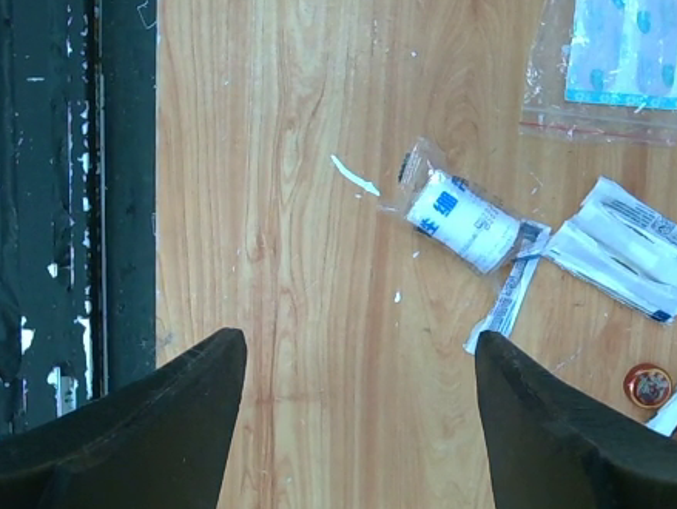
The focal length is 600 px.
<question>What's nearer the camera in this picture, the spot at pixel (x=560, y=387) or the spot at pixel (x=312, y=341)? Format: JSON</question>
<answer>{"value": "spot at pixel (x=560, y=387)"}</answer>
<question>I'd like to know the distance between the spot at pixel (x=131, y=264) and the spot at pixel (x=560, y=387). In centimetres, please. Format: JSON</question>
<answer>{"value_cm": 31.1}</answer>
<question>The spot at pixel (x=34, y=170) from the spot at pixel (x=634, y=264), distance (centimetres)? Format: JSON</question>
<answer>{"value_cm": 33.7}</answer>
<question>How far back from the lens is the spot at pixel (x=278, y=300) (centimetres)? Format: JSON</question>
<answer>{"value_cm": 34.5}</answer>
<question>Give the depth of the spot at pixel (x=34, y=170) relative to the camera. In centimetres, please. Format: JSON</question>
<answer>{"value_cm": 34.6}</answer>
